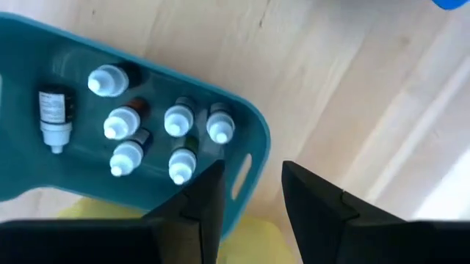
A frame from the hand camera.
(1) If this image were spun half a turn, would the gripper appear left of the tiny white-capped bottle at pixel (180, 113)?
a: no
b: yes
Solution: b
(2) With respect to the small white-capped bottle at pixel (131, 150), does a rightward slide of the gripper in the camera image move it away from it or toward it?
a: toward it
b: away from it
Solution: b
